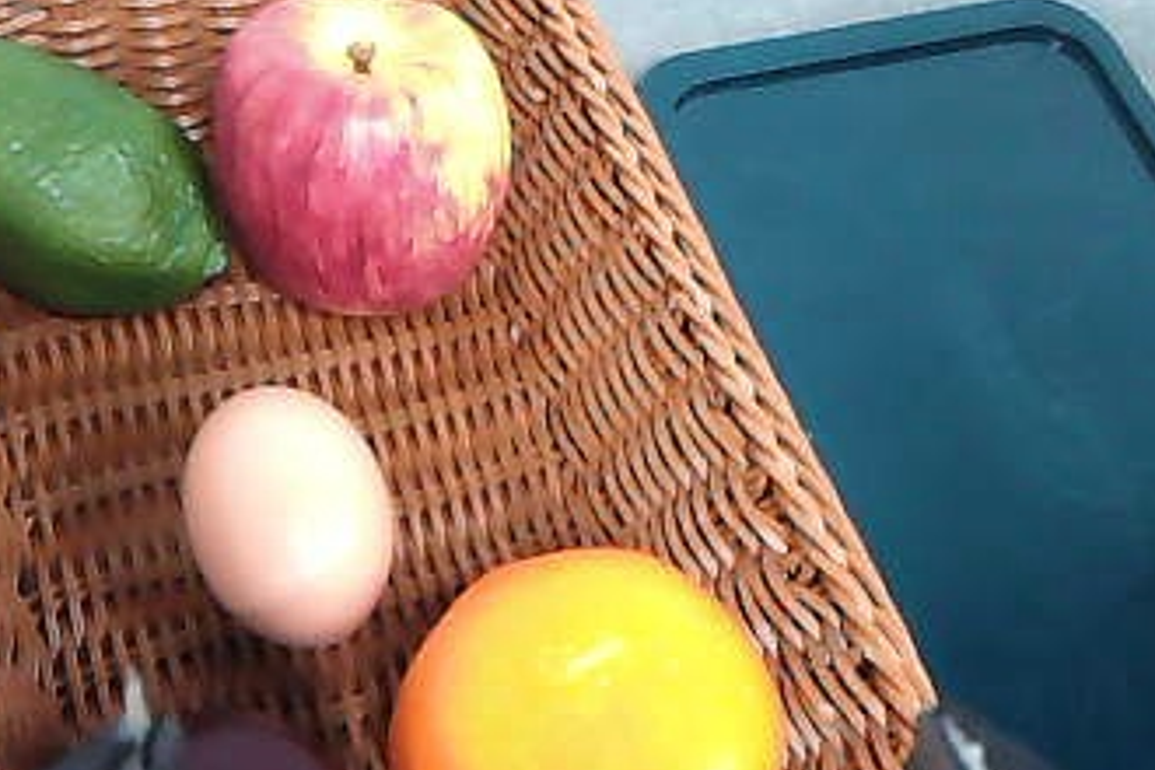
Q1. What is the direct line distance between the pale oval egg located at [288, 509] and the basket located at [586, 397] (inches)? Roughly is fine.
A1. Roughly 3 inches.

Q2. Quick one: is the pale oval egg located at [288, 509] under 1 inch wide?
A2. No.

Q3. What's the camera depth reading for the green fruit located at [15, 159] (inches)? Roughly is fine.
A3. Roughly 14 inches.

